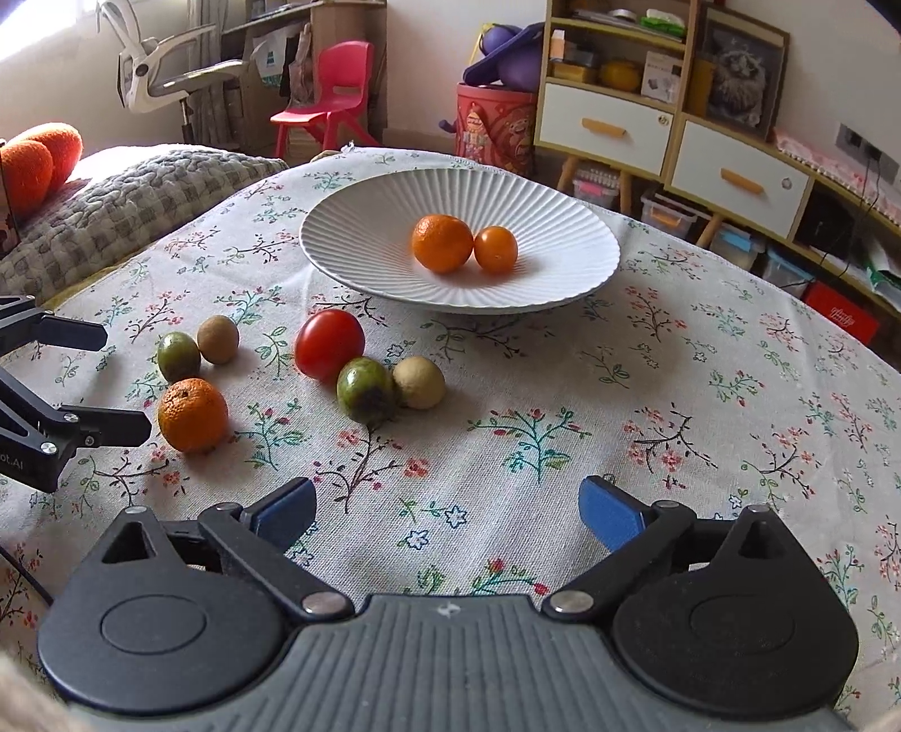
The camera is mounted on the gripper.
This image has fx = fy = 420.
The real width of the pale yellow fruit at (418, 382) is roughly 2.2 centimetres.
Of the two, the white ribbed plate and the red tomato, the one nearest the camera is the red tomato.
Measured point to point, the white ribbed plate at (361, 220) and the pale yellow fruit at (418, 382) are 16.0 centimetres apart.
The distance separating the grey quilted cushion at (124, 197) and the red tomato at (328, 345) is roughly 35.9 centimetres.
The distance separating the floral cloth at (648, 394) and the brown fruit at (218, 339) is roughly 23.9 centimetres.
